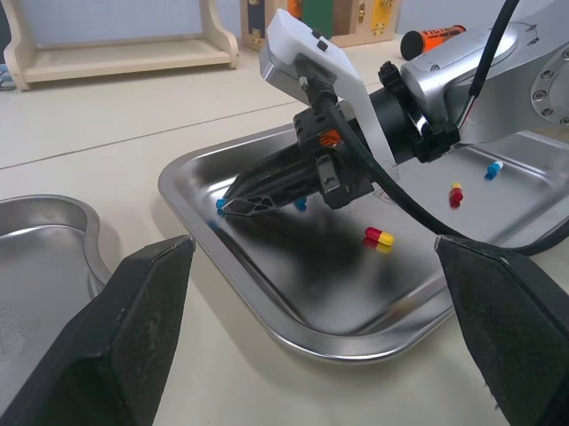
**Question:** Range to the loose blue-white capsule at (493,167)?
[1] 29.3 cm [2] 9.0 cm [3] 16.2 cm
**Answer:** [1]

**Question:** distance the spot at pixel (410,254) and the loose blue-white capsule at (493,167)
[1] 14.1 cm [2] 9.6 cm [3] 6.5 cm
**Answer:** [1]

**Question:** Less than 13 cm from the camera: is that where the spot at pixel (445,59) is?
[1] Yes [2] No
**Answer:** [2]

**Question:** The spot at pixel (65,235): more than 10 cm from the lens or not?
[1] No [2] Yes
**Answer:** [2]

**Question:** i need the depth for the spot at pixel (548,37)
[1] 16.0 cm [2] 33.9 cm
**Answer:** [1]

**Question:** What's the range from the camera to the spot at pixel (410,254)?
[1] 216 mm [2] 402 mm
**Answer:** [1]

